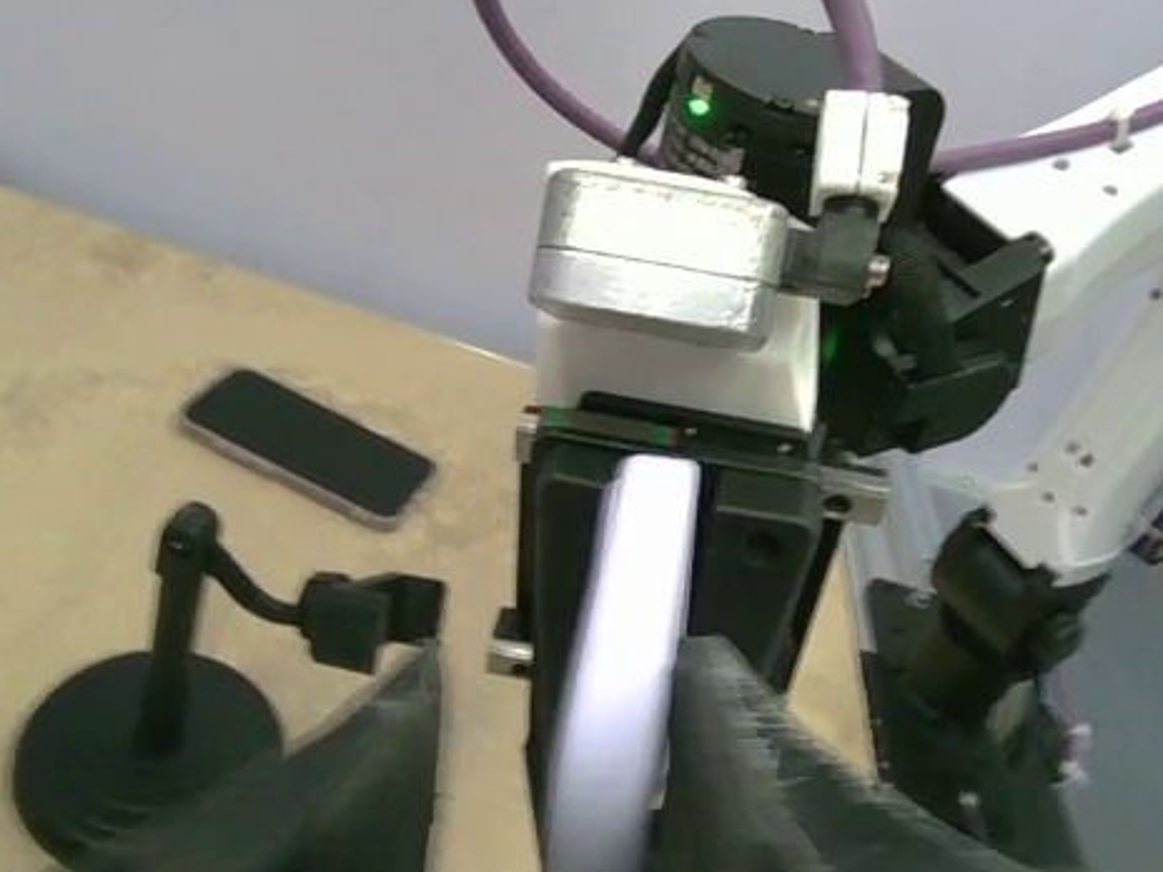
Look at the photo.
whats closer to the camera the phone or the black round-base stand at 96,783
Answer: The black round-base stand is closest.
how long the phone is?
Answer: around 14.8 centimetres
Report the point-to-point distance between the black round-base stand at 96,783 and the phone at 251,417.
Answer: Estimated: 27.2 centimetres.
